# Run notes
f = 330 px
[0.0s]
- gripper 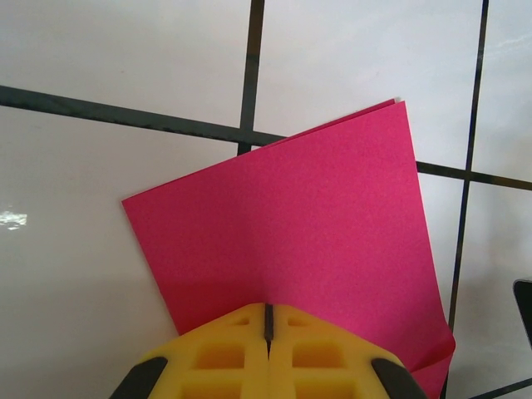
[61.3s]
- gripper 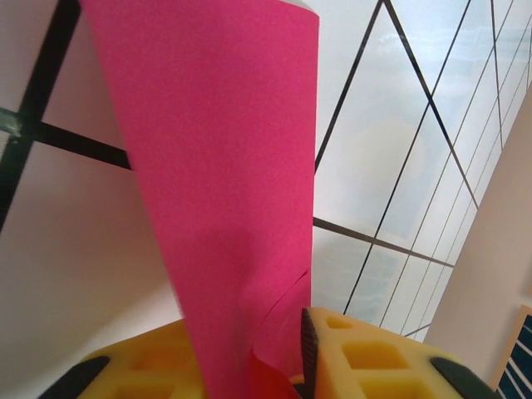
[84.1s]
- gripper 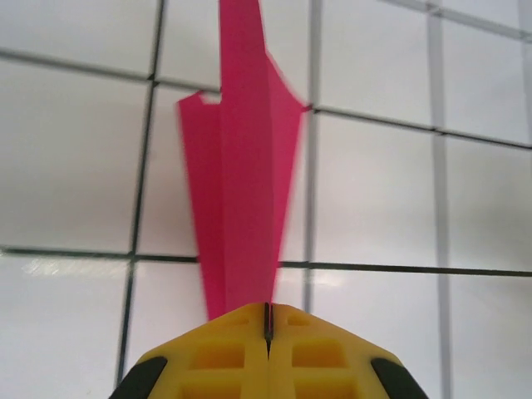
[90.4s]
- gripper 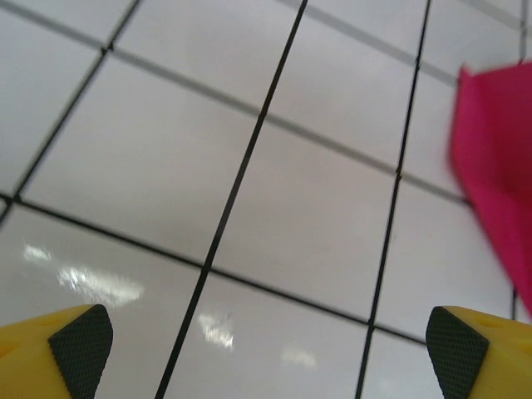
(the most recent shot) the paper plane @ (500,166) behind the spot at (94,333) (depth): 0.16 metres
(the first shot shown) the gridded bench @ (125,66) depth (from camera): 0.08 metres
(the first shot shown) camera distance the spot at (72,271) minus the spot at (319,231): -0.03 metres
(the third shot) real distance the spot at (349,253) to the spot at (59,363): 0.17 metres
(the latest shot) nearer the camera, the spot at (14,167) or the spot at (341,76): The spot at (14,167)
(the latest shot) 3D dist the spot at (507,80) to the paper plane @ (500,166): 0.07 metres
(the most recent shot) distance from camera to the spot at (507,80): 0.25 metres
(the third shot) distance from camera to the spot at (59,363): 0.16 metres
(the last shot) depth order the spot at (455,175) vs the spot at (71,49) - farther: The spot at (455,175)
